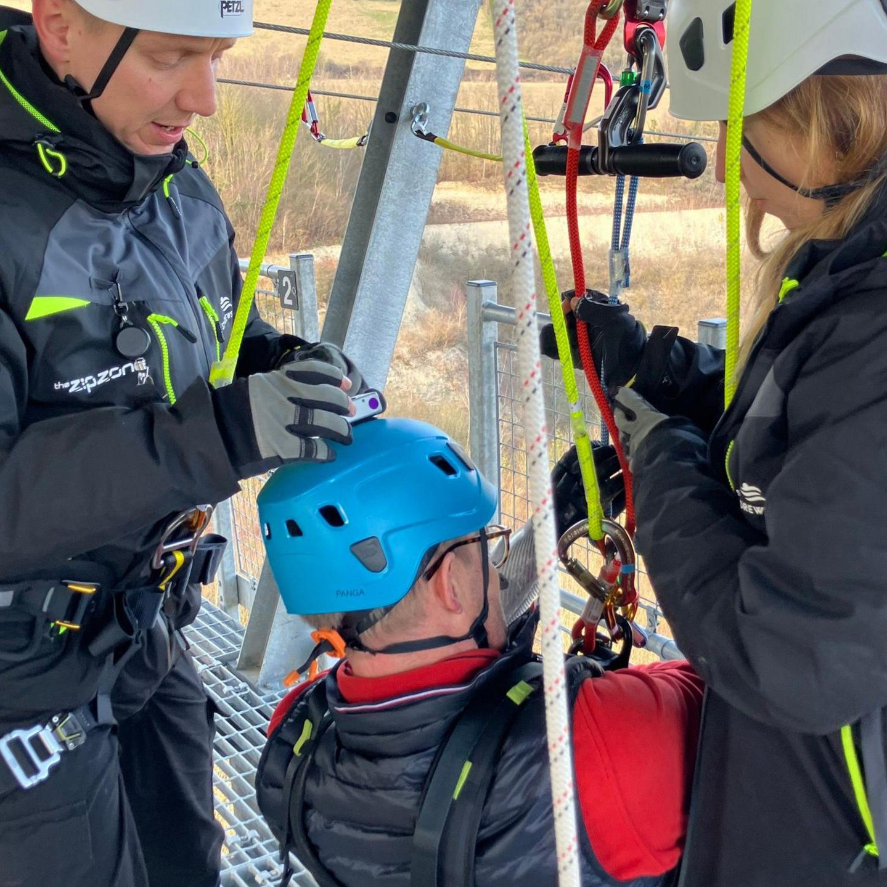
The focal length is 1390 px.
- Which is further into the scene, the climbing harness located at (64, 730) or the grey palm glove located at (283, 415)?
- the climbing harness
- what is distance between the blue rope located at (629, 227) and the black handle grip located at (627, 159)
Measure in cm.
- about 15.2 cm
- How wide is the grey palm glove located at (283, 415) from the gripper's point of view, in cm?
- about 10.6 cm
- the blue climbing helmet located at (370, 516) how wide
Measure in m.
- about 0.197 m
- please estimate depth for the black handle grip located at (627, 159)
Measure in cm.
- about 160.4 cm
